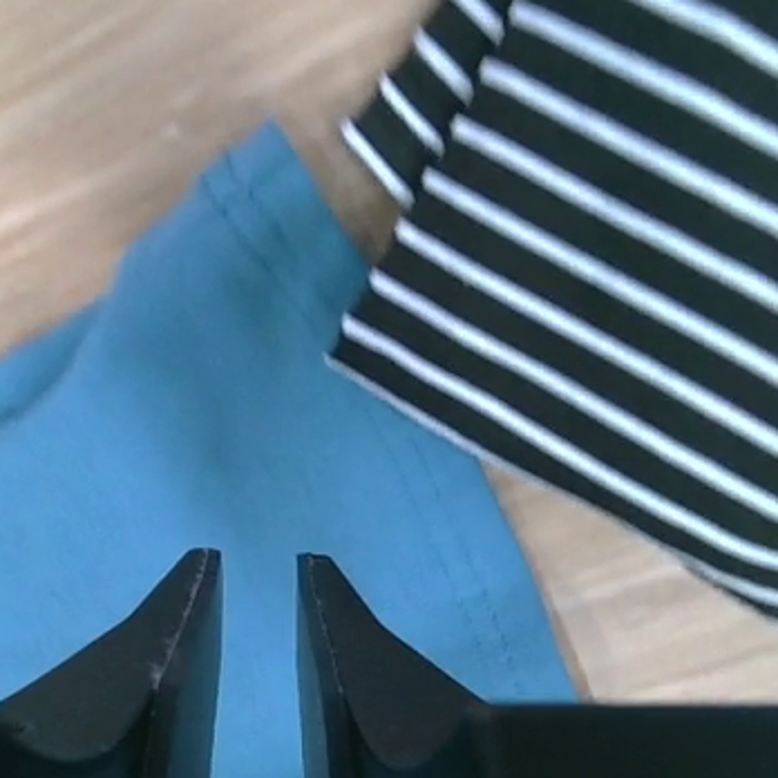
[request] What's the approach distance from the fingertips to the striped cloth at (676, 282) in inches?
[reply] 1.1 in
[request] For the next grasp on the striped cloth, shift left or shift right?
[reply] right
